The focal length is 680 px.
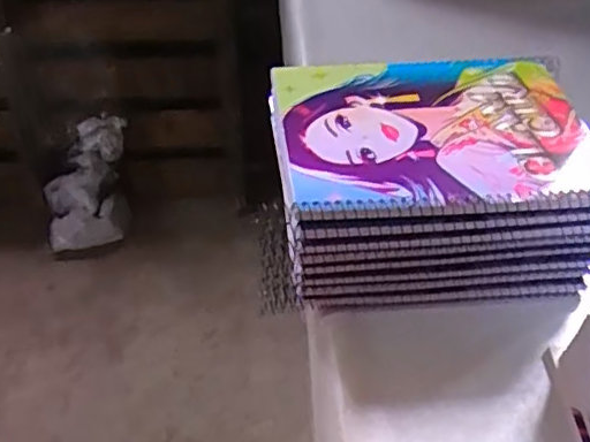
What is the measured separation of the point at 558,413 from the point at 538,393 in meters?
0.019

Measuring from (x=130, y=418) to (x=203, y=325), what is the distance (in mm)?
255

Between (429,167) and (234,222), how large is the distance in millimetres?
1114

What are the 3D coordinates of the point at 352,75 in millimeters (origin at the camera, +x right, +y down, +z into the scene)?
(39, -99, 461)

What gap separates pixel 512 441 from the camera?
38.4 centimetres

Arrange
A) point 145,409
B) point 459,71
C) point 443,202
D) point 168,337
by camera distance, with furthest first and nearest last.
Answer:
point 168,337, point 145,409, point 459,71, point 443,202

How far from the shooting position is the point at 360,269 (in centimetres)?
41.5

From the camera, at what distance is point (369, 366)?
41.3 centimetres

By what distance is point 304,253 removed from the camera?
39.2cm

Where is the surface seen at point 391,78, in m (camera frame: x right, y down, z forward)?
(0.066, -0.098, 0.465)

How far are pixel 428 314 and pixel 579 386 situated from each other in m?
0.099

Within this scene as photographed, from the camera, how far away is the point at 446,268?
424 millimetres

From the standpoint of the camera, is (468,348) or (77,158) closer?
(468,348)

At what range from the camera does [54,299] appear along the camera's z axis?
1.521 metres

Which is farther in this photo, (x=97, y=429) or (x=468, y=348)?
(x=97, y=429)

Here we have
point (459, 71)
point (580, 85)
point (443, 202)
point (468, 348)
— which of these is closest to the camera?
point (443, 202)

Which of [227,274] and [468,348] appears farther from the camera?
[227,274]

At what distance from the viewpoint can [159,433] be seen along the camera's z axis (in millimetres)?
1256

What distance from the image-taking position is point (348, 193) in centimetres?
38.3

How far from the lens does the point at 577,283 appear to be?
0.449 meters

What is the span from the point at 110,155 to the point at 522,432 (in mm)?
1216

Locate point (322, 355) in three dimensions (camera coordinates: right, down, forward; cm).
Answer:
(1.7, 8.4, 42.5)

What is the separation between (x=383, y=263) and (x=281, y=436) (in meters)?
0.887
